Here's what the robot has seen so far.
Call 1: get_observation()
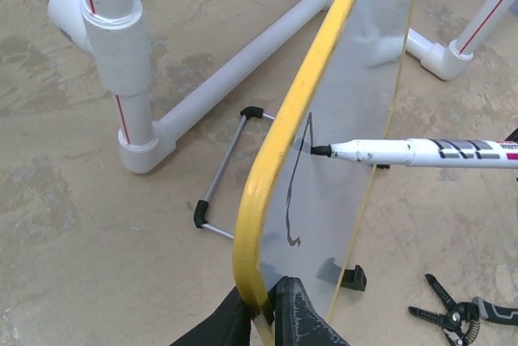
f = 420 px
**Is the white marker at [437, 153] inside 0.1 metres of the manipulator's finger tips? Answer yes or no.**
yes

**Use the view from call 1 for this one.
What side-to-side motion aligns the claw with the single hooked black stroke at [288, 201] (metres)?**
Just about 0.007 metres to the right.

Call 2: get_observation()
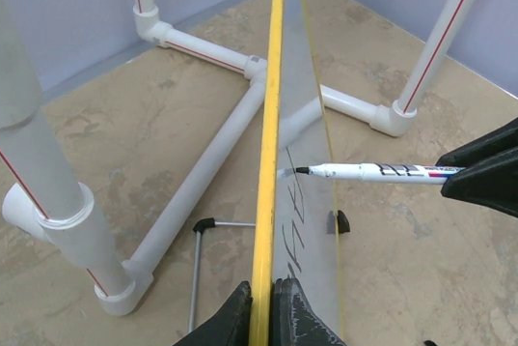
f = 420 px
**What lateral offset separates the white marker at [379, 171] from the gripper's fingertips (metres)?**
Approximately 0.054 metres to the right.

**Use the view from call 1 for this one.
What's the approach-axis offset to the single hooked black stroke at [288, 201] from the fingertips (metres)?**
0.009 metres along the approach axis.

